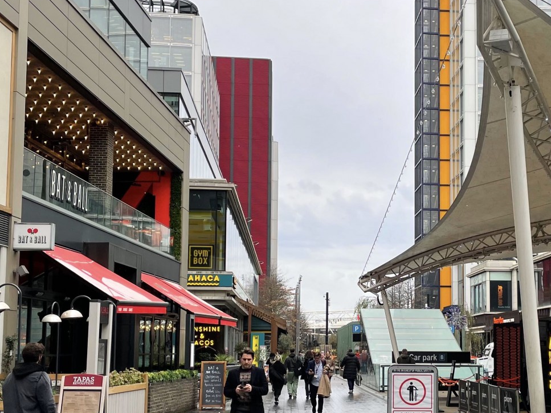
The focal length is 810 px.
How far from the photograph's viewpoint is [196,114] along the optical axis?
4453 centimetres

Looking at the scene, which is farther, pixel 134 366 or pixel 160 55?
pixel 160 55

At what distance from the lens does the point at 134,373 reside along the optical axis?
18065 millimetres

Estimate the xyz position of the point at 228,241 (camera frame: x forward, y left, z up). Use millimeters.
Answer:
(50268, 2785, -2216)

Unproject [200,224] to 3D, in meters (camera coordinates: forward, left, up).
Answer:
(46.80, 4.17, -1.06)

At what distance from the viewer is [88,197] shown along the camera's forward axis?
2423cm

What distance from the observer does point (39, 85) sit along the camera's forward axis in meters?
23.5

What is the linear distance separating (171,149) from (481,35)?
67.7 ft

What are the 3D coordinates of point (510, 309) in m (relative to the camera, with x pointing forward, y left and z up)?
(68.35, -20.52, -8.92)

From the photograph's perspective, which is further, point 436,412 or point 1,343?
point 1,343

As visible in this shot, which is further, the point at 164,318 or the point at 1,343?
the point at 164,318

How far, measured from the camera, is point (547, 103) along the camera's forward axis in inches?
600

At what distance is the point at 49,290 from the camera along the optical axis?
2221 cm

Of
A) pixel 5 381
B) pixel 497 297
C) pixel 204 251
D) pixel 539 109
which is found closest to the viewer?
pixel 5 381

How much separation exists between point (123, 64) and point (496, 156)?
14.6 m

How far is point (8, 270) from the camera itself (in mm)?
19057

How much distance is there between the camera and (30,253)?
69.6 ft

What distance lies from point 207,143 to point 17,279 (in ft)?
113

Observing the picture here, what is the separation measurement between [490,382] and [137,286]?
11052 mm

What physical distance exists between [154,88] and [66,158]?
27.0 feet

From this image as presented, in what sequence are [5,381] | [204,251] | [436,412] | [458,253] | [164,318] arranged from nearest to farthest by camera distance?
1. [5,381]
2. [436,412]
3. [458,253]
4. [164,318]
5. [204,251]

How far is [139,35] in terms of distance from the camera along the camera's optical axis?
31.8 meters

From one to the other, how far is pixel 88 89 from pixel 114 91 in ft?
7.90
